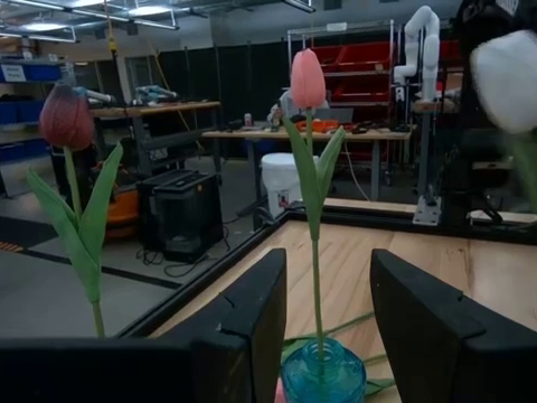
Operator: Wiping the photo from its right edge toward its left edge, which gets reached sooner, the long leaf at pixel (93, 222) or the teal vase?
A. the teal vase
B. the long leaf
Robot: A
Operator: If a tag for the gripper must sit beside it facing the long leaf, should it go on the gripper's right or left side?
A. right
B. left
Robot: B
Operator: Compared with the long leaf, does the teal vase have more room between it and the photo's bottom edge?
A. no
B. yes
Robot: A
